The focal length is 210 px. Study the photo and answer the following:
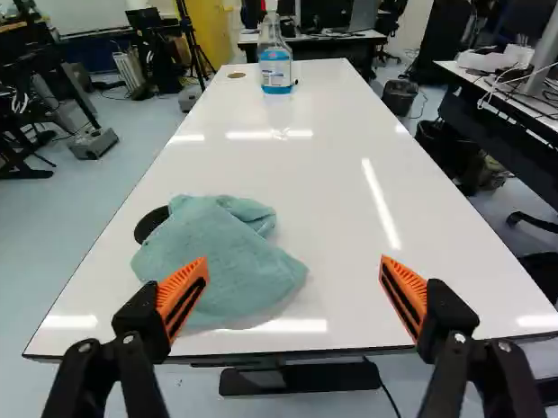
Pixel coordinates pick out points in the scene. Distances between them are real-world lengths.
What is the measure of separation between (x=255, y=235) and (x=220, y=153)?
29.8 centimetres

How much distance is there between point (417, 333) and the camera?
11.7 cm

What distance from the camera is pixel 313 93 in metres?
0.73

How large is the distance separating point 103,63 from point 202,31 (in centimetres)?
196.5

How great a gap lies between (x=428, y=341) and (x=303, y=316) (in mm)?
141

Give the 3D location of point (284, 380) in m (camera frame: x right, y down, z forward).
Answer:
(0.021, 0.587, 0.713)

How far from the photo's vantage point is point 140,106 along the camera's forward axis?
2.93 meters

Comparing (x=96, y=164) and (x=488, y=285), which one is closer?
(x=488, y=285)

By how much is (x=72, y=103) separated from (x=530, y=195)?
4702mm

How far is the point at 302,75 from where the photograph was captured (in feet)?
2.89

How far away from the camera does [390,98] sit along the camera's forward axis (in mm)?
1881

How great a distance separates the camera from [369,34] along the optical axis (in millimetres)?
2092

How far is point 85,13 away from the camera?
325.3 cm

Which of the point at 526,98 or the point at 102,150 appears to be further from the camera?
the point at 102,150

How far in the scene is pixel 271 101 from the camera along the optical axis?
2.270 ft

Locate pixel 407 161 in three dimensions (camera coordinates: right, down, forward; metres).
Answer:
(0.264, -0.098, 0.431)

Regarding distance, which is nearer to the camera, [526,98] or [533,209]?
[526,98]
